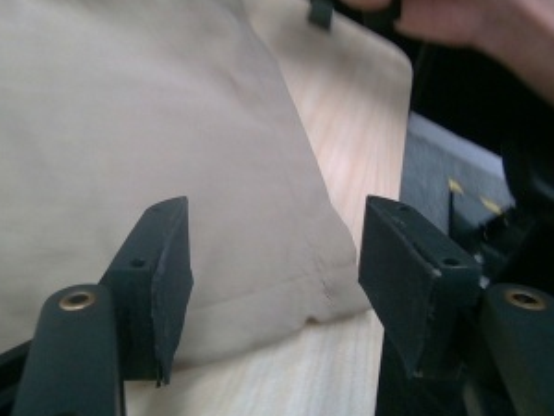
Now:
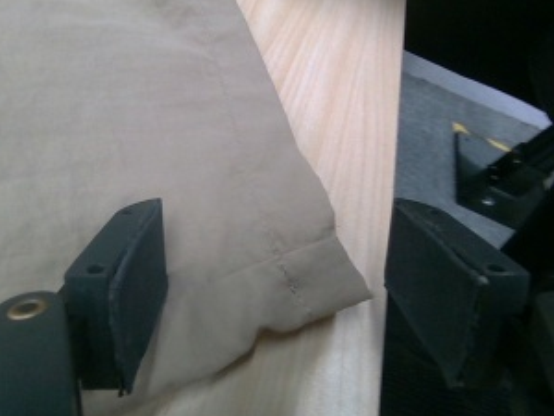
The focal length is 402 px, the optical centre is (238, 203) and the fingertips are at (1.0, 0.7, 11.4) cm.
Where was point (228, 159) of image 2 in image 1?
[285, 206]
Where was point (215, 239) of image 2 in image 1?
[279, 259]
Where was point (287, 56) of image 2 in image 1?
[321, 135]
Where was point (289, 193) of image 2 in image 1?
[326, 232]
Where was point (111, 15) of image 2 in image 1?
[205, 97]
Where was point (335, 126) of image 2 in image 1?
[355, 188]
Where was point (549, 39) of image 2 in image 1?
[516, 137]
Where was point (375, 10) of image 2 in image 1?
[385, 107]
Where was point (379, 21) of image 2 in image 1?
[388, 115]
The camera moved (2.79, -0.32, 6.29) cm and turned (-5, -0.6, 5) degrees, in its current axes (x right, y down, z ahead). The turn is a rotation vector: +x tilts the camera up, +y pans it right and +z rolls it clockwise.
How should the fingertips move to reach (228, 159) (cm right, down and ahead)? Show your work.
In image 1: (285, 206)
Lens distortion: small
Corrected for the turn = (285, 206) rotated by (5, 0.6, -5) degrees = (288, 167)
Shift in x = 288 − 228 = 60 px
Pixels from centre = 288 − 238 = 50 px
Depth = (focal length × move right − pixels from centre × move ahead) / shift = (402 × 2.79 − 50 × 6.29) / 60 = (1121.58 − 314.5) / 60 = 807.08 / 60 = 13.5 cm
Right of the camera = (x − centre x) × depth / focal length = (228 − 238) × 13.5 / 402 = -0.3 cm
Down from the camera = (y − centre y) × depth / focal length = (159 − 203) × 13.5 / 402 = -1.5 cm
From the fingertips = (right, down, depth) − fingertips = (-0.3, -1.5, 13.5) − (1.0, 0.7, 11.4) = (-1.3, -2.2, 2.1) cm
Is that point where the fingertips would close? no
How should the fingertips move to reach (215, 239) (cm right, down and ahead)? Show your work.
In image 1: (279, 259)
Lens distortion: small
Corrected for the turn = (279, 259) rotated by (5, 0.6, -5) degrees = (286, 220)
Shift in x = 286 − 215 = 71 px
Pixels from centre = 286 − 238 = 48 px
Depth = (focal length × move right − pixels from centre × move ahead) / shift = (402 × 2.79 − 48 × 6.29) / 71 = (1121.58 − 301.92) / 71 = 819.66 / 71 = 11.5 cm
Right of the camera = (x − centre x) × depth / focal length = (215 − 238) × 11.5 / 402 = -0.7 cm
Down from the camera = (y − centre y) × depth / focal length = (239 − 203) × 11.5 / 402 = 1.0 cm
From the fingertips = (right, down, depth) − fingertips = (-0.7, 1.0, 11.5) − (1.0, 0.7, 11.4) = (-1.7, 0.3, 0.1) cm
Is that point where the fingertips would close? yes
